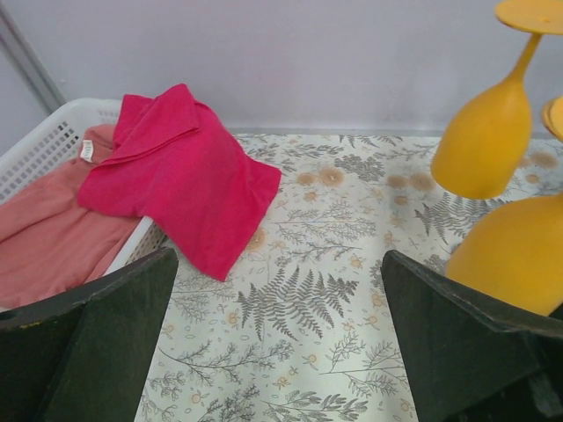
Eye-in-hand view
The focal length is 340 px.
Q1. What's the camera depth reading for point <15, 322> in cm?
A1. 7.1 cm.

Q2. What's the camera depth reading for point <201, 323> in cm?
A2. 42.2 cm.

Q3. What's the camera depth reading for point <79, 40> in cm?
A3. 55.6 cm.

Q4. What's the camera depth reading for point <548, 112> in cm?
A4. 19.0 cm.

